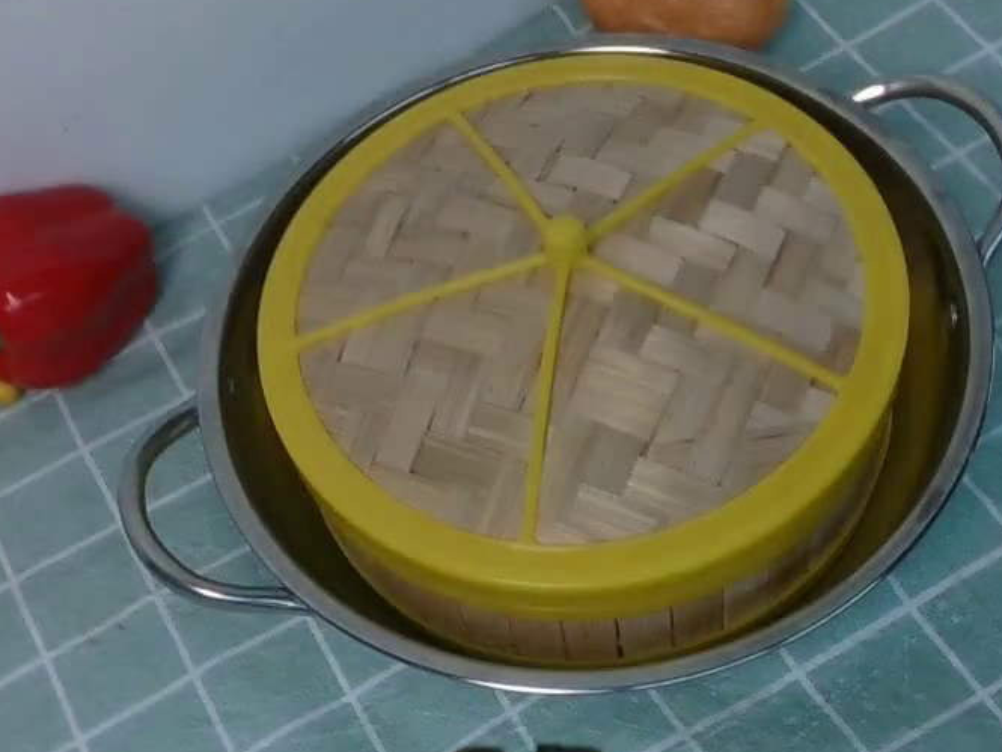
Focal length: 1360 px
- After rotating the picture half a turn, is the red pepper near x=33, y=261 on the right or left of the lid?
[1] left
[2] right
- [2]
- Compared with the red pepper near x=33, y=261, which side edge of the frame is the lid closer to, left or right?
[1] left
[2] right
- [2]
